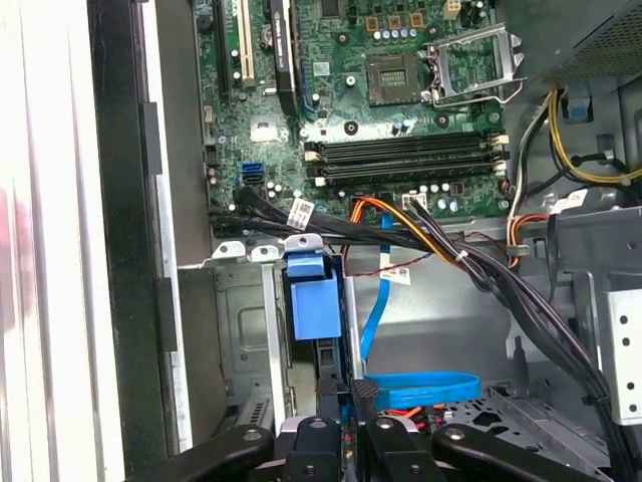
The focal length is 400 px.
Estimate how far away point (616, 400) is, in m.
0.181
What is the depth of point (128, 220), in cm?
16.5
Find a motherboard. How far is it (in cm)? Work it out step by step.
Pixel: (331, 109)
Opposite edges: (203, 109), (501, 109)
Size in the image = 501 - 203 = 298 px
Actual size ~ 24.4 cm
Depth = focal length * actual size / size in the image = 400 * 24.4 / 298 = 32.8 cm
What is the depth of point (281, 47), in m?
0.256
